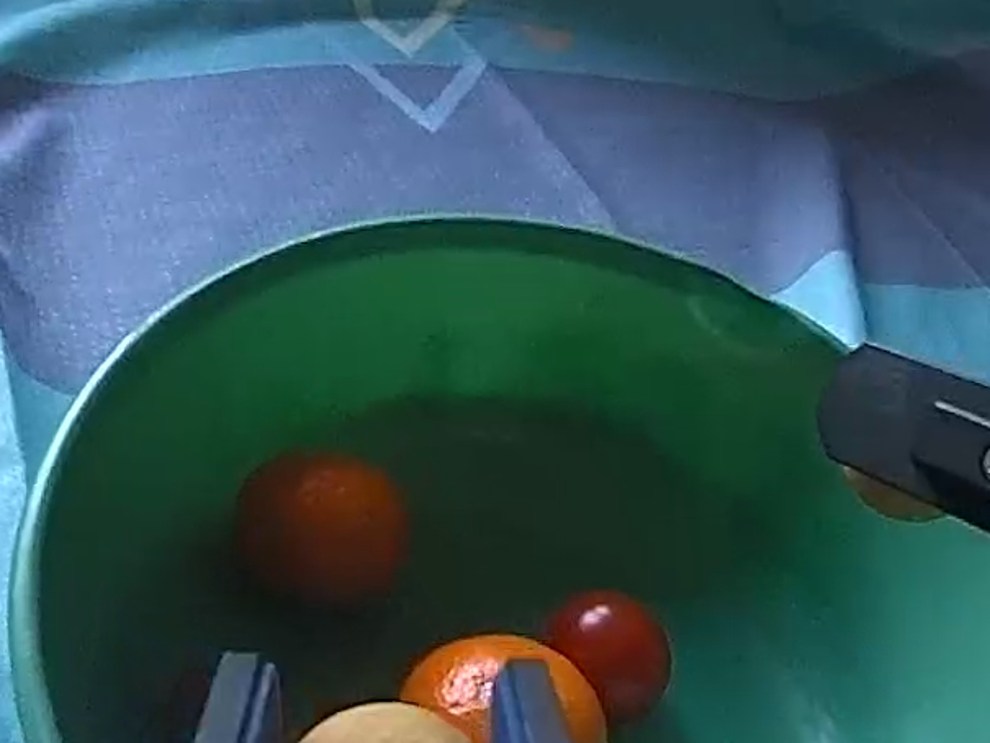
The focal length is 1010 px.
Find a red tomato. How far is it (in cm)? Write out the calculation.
Pixel: (606, 634)
Endpoints: (573, 598), (657, 699)
Span in pixels = sqrt((657 - 573)^2 + (699 - 598)^2) = 131 px
True span: about 3.1 cm
Distance from the camera = focal length * true span / span in pixels = 1010 * 3.1 / 131 = 23.9 cm
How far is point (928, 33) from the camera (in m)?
0.51
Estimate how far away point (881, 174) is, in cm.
49.7
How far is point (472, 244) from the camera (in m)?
0.24
